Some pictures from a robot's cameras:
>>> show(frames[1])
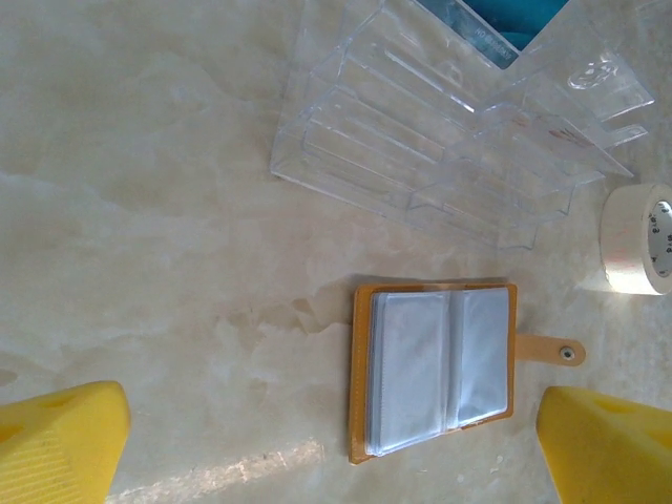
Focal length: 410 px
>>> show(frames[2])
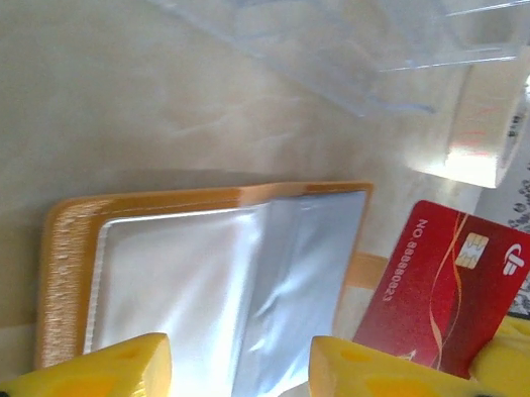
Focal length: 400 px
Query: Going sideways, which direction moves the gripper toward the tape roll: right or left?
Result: right
